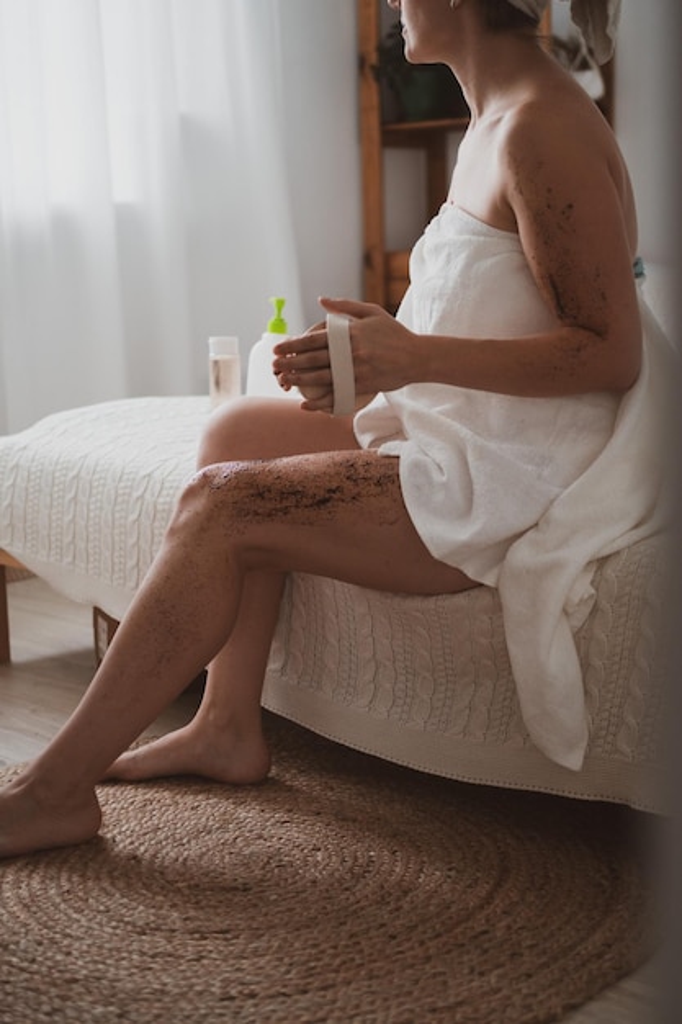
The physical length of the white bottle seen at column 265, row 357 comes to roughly 0.15 meters.
